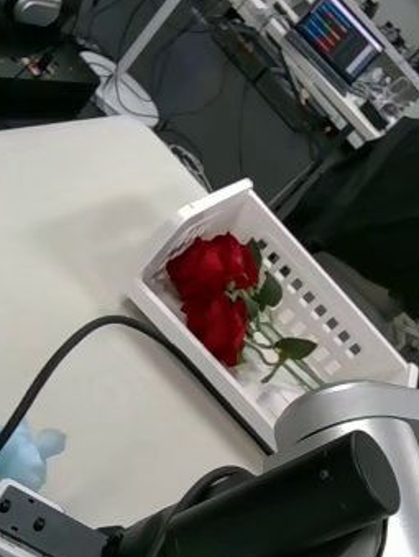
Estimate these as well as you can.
point column 375, row 355 z-depth: 89.4 centimetres
camera depth of point column 191, row 84: 382.7 centimetres
closest between point column 148, row 385 and point column 79, row 460: point column 79, row 460
point column 174, row 194 depth estimate: 100.6 centimetres
3D dist point column 375, row 355 to point column 81, row 350: 44.8 centimetres
point column 191, row 84 to point column 174, row 194 dist: 298.7 centimetres
